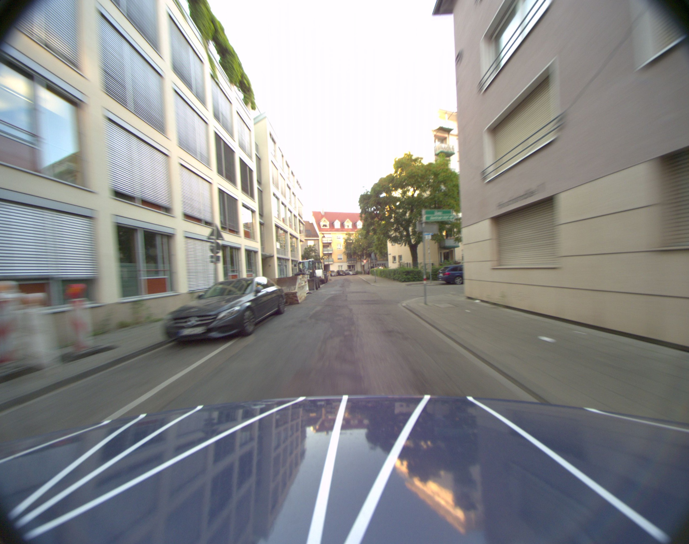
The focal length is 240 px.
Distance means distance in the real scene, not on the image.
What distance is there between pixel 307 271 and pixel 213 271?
7.37 meters

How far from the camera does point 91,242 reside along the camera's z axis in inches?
266

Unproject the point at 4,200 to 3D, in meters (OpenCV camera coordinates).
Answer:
(-7.09, -1.55, 5.02)

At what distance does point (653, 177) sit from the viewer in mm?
3501

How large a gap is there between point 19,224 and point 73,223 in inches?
41.4

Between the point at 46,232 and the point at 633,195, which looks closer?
the point at 633,195

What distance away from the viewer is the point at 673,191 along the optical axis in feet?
11.4

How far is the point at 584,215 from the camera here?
14.9 ft

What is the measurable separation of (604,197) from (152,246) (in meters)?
13.8

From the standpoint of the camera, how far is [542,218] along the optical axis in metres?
5.80

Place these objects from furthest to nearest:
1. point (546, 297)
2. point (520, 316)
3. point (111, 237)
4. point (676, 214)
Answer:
point (111, 237) → point (520, 316) → point (546, 297) → point (676, 214)

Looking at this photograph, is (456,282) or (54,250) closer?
(54,250)

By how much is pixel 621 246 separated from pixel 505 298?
3232 mm

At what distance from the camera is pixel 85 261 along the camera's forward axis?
6.55 meters

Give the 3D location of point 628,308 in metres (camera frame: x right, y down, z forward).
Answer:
(4.55, 0.54, 3.89)

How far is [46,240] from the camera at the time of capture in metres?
5.74

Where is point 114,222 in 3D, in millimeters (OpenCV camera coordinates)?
(-7036, -1571, 7347)

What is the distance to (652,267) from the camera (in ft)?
11.8

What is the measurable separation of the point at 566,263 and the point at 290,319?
730cm

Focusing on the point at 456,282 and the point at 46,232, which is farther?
the point at 456,282

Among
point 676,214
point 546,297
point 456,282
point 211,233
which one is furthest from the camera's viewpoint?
point 456,282

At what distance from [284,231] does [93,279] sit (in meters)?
22.2

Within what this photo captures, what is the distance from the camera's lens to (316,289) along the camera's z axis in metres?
18.7
